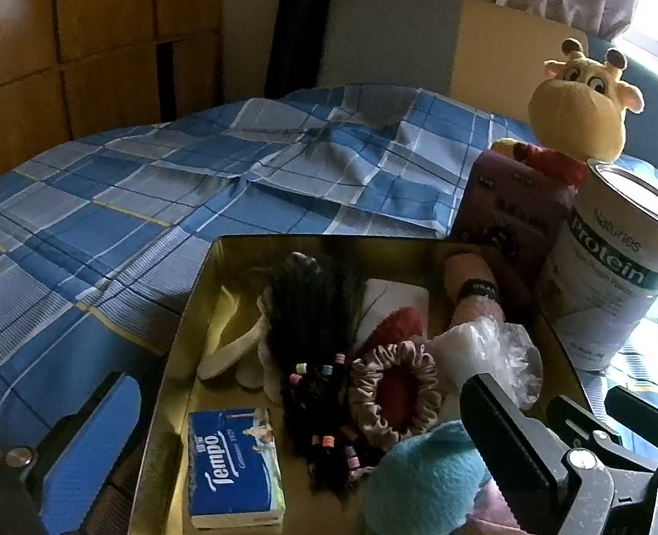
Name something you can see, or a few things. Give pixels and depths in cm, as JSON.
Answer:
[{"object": "yellow giraffe plush", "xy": [582, 105], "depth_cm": 28.0}, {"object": "satin scrunchie", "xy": [394, 387], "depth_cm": 22.9}, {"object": "gold metal tray", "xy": [172, 387], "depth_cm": 22.1}, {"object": "blue checked bedsheet", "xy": [83, 212], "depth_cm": 45.2}, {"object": "Tempo tissue pack", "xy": [234, 466], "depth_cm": 19.2}, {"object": "black wig", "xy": [309, 299], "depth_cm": 27.0}]

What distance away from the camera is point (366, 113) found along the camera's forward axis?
776mm

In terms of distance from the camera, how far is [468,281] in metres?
0.321

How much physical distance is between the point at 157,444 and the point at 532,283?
14.19 inches

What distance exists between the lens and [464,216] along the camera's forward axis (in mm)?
378

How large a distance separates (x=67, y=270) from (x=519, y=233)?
481 mm

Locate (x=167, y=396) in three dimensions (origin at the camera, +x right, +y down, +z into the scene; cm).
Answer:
(-9.8, 8.0, 21.4)

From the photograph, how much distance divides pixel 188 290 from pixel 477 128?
0.644 metres

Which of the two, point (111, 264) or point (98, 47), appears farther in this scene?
point (98, 47)

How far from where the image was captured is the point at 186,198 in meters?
0.488

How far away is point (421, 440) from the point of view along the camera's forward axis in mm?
181

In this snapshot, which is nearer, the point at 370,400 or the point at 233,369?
the point at 370,400

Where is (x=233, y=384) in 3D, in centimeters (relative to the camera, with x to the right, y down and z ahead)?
(-7.1, 8.8, 27.4)

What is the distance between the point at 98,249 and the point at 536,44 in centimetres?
109.7

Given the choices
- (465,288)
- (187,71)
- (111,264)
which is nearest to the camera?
(465,288)

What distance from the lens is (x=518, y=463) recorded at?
77mm

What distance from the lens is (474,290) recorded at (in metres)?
0.308

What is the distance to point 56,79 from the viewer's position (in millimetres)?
672
